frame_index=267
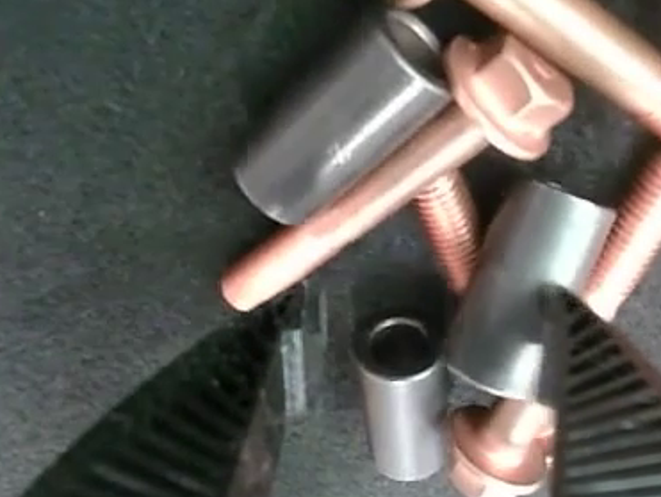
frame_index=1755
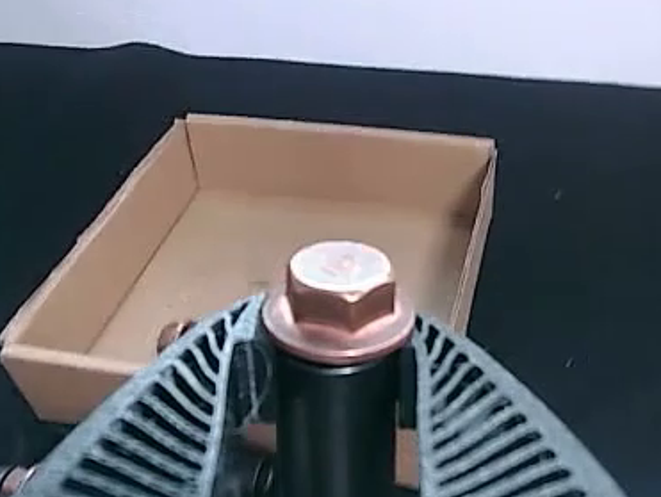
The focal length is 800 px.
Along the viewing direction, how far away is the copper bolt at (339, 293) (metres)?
0.114
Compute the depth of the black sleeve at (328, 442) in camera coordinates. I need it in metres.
0.121
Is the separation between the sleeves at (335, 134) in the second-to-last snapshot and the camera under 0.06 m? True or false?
false
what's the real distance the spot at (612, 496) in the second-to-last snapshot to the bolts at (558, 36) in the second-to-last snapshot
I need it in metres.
0.057
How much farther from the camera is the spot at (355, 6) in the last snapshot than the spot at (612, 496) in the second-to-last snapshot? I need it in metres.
0.394
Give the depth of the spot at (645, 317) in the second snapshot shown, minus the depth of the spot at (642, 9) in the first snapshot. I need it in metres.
0.219
